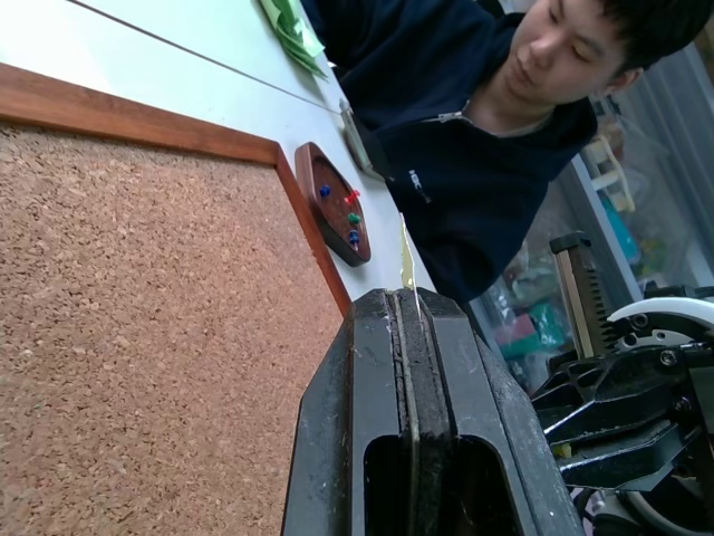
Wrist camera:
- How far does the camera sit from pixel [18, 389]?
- 9.9 cm
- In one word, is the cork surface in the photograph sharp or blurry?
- Sharp
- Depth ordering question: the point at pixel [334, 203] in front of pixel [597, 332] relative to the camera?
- no
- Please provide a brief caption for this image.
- Robot gripper beside a cork board
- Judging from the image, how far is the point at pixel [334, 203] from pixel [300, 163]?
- 4.3 cm
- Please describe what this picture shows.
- A black gripper is positioned beside a wood-framed cork board on a white table, with a small wooden dish of colored push pins nearby and a person in a dark top seated in the background.
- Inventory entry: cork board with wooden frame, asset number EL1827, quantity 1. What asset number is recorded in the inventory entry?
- The recorded asset number is EL1827.
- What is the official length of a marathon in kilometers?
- 42.195 kilometers
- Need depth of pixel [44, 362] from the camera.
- 10.7 cm
